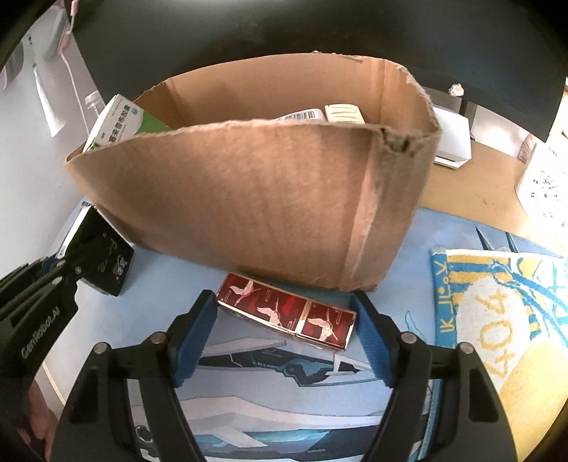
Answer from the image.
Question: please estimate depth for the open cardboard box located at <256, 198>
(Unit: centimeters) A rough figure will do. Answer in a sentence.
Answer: The open cardboard box located at <256, 198> has a depth from the camera of 7 centimeters.

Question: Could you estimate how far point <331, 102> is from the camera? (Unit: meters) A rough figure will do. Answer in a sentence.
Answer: The camera sees point <331, 102> at a depth of 0.17 meters.

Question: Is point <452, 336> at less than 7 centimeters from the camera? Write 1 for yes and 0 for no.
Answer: 0

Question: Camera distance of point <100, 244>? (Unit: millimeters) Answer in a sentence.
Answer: Point <100, 244> has a depth from the camera of 121 millimeters.

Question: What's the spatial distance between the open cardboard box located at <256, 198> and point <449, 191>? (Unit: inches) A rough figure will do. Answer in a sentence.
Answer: From the open cardboard box located at <256, 198> to point <449, 191> it is 8 inches.

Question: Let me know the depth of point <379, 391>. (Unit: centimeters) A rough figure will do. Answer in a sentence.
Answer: Seen from the camera, point <379, 391> lies at a depth of 9 centimeters.

